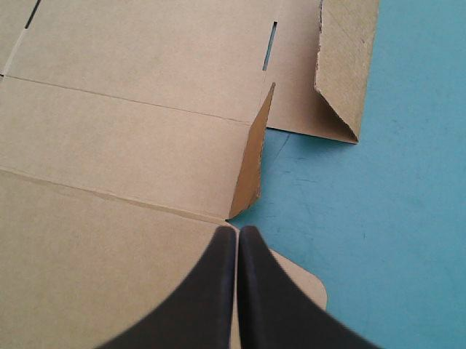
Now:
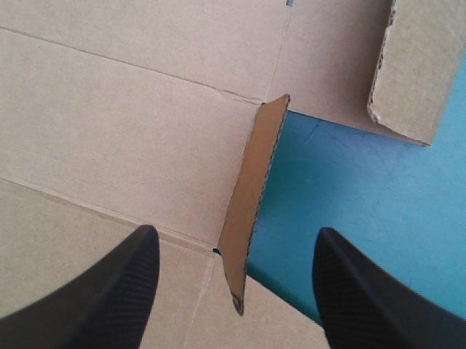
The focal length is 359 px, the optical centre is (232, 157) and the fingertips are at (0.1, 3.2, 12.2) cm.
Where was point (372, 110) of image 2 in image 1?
[315, 87]
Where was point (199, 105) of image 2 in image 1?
[212, 128]
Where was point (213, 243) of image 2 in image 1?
[225, 215]
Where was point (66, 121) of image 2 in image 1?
[118, 143]
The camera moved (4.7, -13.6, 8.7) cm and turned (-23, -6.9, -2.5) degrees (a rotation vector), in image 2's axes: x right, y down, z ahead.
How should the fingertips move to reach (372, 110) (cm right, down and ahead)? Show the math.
Same point in image 1: (315, 87)
Lens distortion: small
Without the rotation = (315, 87) rotated by (23, 6.9, 2.5) degrees = (390, -87)
Parallax in y = -87 - 110 = -197 px
Pixels from centre = -87 - 157 = -244 px
Depth = (focal length · move down - pixels from centre · move ahead) / parallax = (359 · (-13.6) - (-244) · 8.7) / (-197) = (-4882.4 - (-2122.8)) / (-197) = -2759.6 / (-197) = 14.0 cm
Right of the camera = (x - centre x) · depth / focal length = (372 - 232) · 14.0 / 359 = 5.5 cm
Down from the camera = (y - centre y) · depth / focal length = (110 - 157) · 14.0 / 359 = -1.8 cm
Offset = (right, down, depth) - fingertips = (5.5, -1.8, 14.0) - (0.1, 3.2, 12.2) = (5.4, -5.0, 1.8) cm
Would the fingertips close on that exact spot? no
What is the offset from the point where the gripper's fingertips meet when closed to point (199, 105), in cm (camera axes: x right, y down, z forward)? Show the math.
Same point in image 1: (212, 128)
Lens distortion: small
Without the rotation = (212, 128) rotated by (23, 6.9, 2.5) degrees = (261, -31)
Parallax in y = -31 - 105 = -136 px
Pixels from centre = -31 - 157 = -188 px
Depth = (focal length · move down - pixels from centre · move ahead) / parallax = (359 · (-13.6) - (-188) · 8.7) / (-136) = (-4882.4 - (-1635.6)) / (-136) = -3246.8 / (-136) = 23.9 cm
Right of the camera = (x - centre x) · depth / focal length = (199 - 232) · 23.9 / 359 = -2.2 cm
Down from the camera = (y - centre y) · depth / focal length = (105 - 157) · 23.9 / 359 = -3.5 cm
Offset = (right, down, depth) - fingertips = (-2.2, -3.5, 23.9) - (0.1, 3.2, 12.2) = (-2.3, -6.7, 11.7) cm
Would the fingertips close on that exact spot? no
